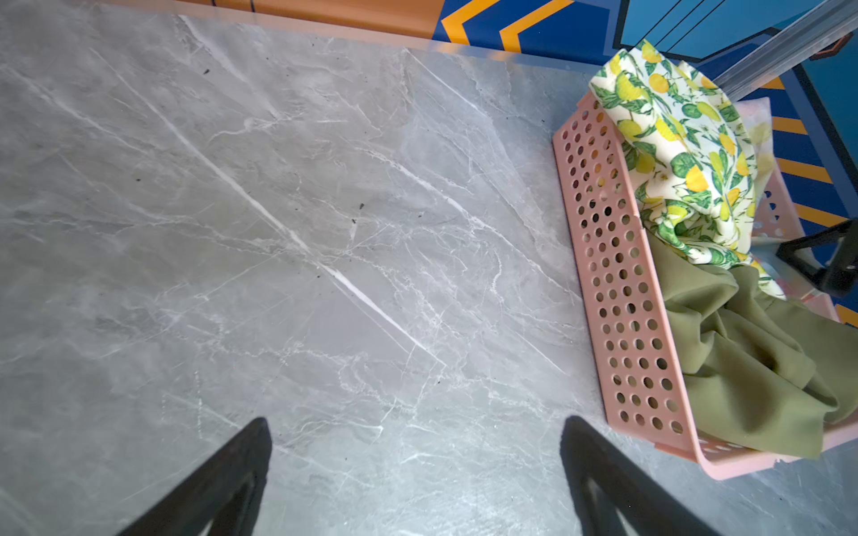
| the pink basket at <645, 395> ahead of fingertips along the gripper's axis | 0.118 m |
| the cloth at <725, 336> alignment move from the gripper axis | right 0.275 m, then down 0.086 m |
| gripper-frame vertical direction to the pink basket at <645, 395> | down |
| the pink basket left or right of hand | right |
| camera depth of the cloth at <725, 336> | 0.266 m |
